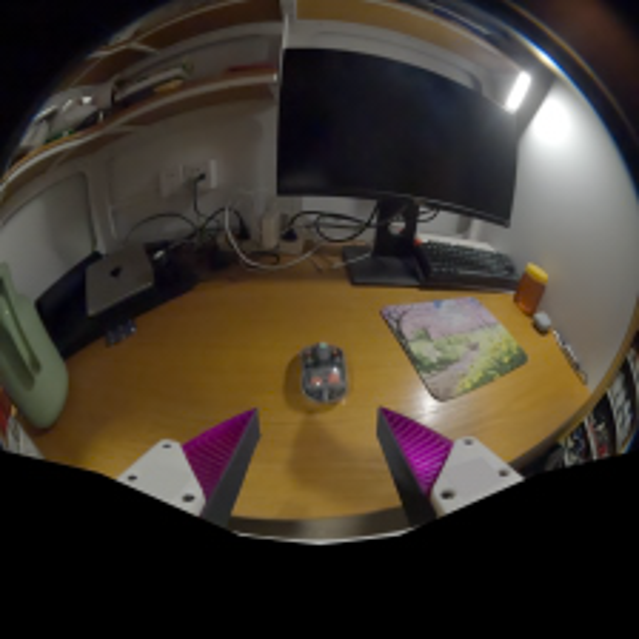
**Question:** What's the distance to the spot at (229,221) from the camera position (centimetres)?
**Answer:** 66.0 centimetres, roughly.

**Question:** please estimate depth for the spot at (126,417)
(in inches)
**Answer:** Roughly 9.4 inches.

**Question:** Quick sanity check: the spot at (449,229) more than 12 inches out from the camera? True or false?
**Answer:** true

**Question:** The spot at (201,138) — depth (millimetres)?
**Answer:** The spot at (201,138) sits about 493 millimetres away.

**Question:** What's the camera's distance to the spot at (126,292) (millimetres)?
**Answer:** Approximately 392 millimetres.

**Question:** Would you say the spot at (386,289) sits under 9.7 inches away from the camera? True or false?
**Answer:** false

